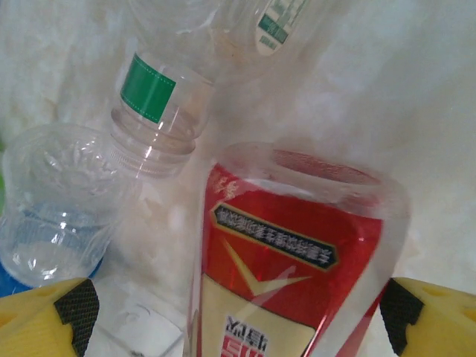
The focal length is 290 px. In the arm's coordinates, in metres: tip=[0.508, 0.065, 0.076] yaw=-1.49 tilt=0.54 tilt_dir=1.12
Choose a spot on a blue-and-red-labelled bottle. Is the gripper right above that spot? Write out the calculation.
Blue-and-red-labelled bottle: pixel (305, 230)
Where the gripper would land: (240, 292)
Offset right in the image ≈ 0.020 m
Offset up in the image ≈ 0.024 m
Image right, in the arm's axes = (cos(yaw), sin(yaw)) = (cos(-1.49), sin(-1.49)) = (0.081, -0.997)
Image up, in the arm's axes = (-sin(yaw), cos(yaw)) = (0.997, 0.081)
Move = offset right · image right + offset up · image up = 0.020 · (0.081, -0.997) + 0.024 · (0.997, 0.081) = (0.026, -0.018) m
Target = tip + move = (0.508, 0.065) + (0.026, -0.018) = (0.534, 0.047) m
Length of the move = √(0.026² + (-0.018)²) = 0.032 m
Lined up (within 0.02 m)? 0.032 ≥ 0.02, so no
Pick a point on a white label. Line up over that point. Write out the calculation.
White label: pixel (280, 18)
Where the gripper would land: (240, 292)
Offset right in the image ≈ 0.000 m
Offset up in the image ≈ 0.089 m
Image right, in the arm's axes = (cos(yaw), sin(yaw)) = (cos(-1.49), sin(-1.49)) = (0.081, -0.997)
Image up, in the arm's axes = (-sin(yaw), cos(yaw)) = (0.997, 0.081)
Move = offset right · image right + offset up · image up = 0.000 · (0.081, -0.997) + 0.089 · (0.997, 0.081) = (0.089, 0.007) m
Target = tip + move = (0.508, 0.065) + (0.089, 0.007) = (0.597, 0.072) m
Length of the move = √(0.089² + 0.007²) = 0.089 m
Lined up already (within 0.02 m)? 0.089 ≥ 0.02, so no
